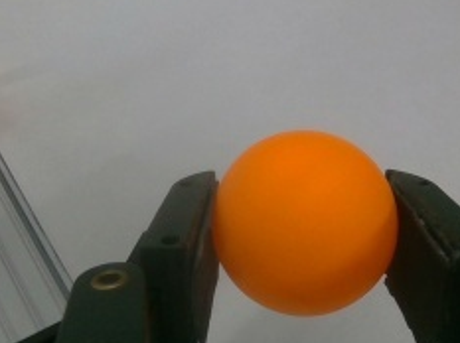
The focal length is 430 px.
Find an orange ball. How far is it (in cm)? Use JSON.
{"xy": [306, 211], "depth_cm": 6.8}
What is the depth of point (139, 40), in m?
0.251
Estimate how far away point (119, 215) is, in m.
0.197
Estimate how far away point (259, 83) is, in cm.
25.2
